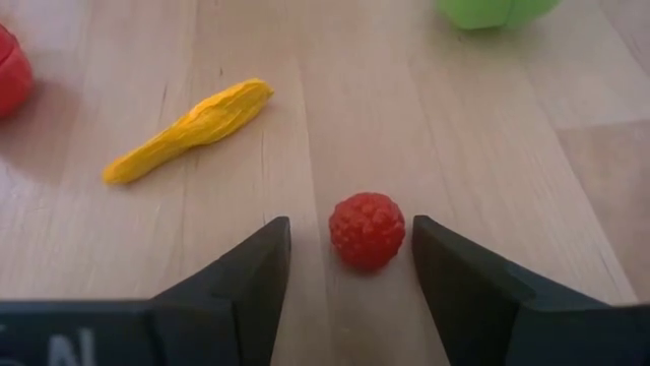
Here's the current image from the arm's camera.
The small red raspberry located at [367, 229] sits 9.8cm from the camera.
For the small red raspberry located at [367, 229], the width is 2.3cm.
